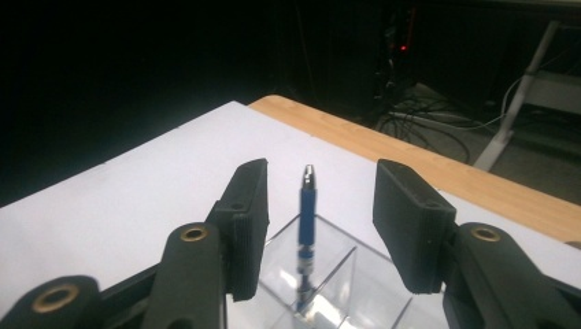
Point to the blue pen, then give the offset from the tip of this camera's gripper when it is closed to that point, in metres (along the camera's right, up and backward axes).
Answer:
(307, 213), offset (0.003, -0.026, -0.088)

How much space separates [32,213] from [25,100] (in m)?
0.358

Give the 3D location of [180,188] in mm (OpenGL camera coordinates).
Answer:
(-144, -32, -389)

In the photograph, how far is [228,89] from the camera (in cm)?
108.2

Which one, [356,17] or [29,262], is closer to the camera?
[29,262]

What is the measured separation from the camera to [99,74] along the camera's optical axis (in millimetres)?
686

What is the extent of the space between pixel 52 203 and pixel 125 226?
12.0cm

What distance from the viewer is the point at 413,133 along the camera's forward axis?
5.415 feet

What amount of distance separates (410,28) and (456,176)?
1.621 metres

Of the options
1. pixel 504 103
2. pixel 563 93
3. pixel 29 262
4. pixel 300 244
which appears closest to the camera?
pixel 300 244

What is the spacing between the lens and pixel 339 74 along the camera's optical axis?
1602 mm

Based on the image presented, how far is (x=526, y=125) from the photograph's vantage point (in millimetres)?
1633

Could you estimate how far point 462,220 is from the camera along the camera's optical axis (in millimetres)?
322

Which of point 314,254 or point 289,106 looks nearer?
point 314,254

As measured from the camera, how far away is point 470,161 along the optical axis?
1.444m

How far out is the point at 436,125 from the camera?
1693mm

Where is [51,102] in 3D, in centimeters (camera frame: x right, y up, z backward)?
(-50.2, 13.1, -62.1)

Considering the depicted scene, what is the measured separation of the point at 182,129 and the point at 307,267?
37.8 cm
